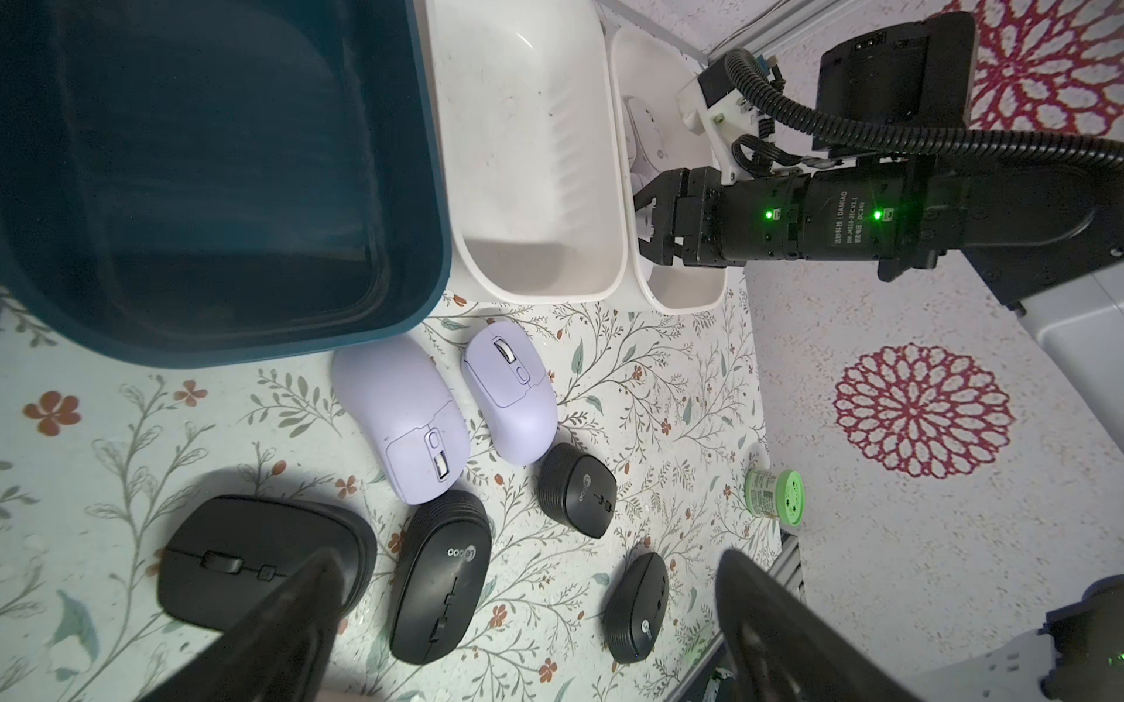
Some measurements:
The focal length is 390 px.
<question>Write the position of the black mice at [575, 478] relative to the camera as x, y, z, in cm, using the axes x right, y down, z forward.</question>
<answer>(3.3, 10.0, 32.1)</answer>
